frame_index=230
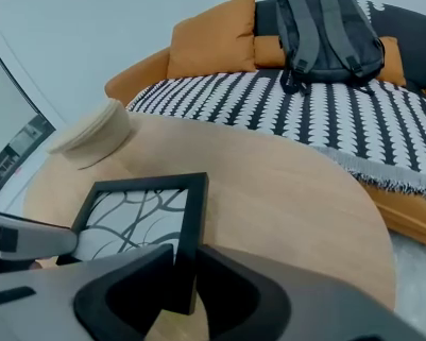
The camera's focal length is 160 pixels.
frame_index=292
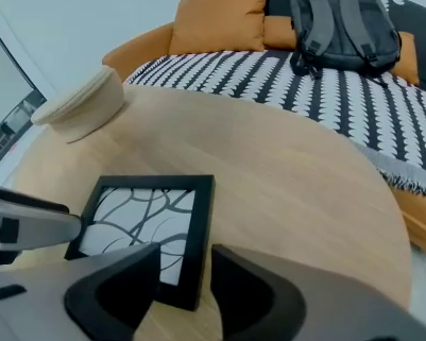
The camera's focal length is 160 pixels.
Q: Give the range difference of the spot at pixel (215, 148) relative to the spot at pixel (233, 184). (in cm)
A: 3.1
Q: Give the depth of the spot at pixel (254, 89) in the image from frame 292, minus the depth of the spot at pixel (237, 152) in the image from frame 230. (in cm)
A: 15.1
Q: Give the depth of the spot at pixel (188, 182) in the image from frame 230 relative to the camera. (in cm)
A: 14.0
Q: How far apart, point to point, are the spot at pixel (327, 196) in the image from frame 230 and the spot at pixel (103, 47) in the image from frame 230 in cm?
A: 167.5
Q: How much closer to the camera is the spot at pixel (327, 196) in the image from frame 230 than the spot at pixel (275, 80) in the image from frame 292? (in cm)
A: 22.9
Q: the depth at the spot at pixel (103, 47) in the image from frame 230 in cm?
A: 94.4
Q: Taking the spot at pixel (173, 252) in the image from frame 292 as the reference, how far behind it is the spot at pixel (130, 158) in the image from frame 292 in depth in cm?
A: 8.5
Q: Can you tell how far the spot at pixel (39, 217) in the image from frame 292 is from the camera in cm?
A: 7.2
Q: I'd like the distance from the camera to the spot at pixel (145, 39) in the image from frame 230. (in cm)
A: 99.9
